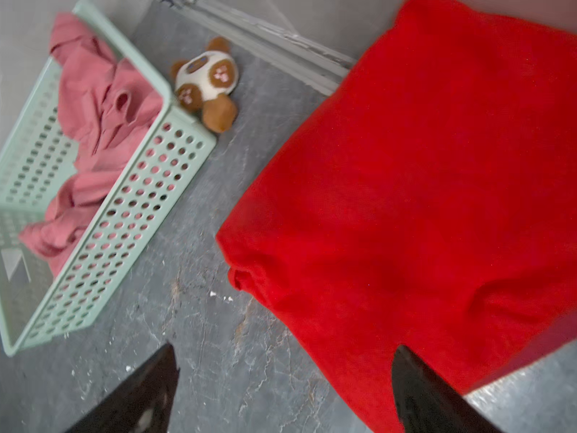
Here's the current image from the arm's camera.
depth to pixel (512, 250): 14cm
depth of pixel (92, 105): 32cm
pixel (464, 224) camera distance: 15cm
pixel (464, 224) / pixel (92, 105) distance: 43cm
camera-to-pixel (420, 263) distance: 16cm
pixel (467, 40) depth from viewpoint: 16cm
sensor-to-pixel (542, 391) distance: 15cm
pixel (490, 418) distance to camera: 16cm
